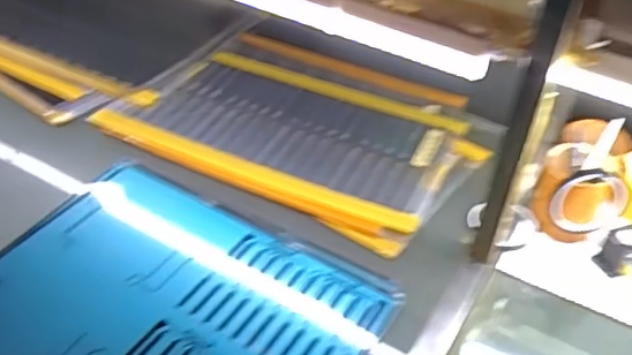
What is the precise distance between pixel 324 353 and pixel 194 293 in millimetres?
172

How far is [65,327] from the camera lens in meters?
0.716

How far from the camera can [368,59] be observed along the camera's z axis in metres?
1.114

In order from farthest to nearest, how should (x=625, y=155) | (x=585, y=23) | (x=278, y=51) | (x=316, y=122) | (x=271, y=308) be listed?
(x=278, y=51), (x=316, y=122), (x=625, y=155), (x=271, y=308), (x=585, y=23)

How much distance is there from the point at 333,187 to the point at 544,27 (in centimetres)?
39.4

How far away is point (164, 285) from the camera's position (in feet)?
2.512

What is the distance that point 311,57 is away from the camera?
1.130 m

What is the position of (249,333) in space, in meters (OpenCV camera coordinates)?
(-0.074, 0.174, 0.715)

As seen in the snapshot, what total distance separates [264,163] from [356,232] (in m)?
0.202

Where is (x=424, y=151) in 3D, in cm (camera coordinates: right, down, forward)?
(16.5, -3.9, 97.1)

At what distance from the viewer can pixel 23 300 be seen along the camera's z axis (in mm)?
741

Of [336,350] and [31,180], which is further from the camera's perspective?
[31,180]

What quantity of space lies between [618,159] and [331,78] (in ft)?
1.531

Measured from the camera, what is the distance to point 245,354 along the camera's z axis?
0.692m

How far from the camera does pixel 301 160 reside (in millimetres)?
955

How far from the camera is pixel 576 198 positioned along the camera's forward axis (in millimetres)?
832

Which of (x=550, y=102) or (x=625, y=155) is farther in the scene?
(x=625, y=155)

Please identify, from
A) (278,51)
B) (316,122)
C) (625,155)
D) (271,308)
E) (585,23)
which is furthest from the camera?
(278,51)

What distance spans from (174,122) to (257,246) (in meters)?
0.300

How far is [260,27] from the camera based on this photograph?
1189 millimetres

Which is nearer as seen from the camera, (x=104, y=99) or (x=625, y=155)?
(x=625, y=155)

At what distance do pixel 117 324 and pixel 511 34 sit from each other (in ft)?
1.718

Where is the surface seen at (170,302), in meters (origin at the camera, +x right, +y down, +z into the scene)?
(-0.169, 0.145, 0.743)
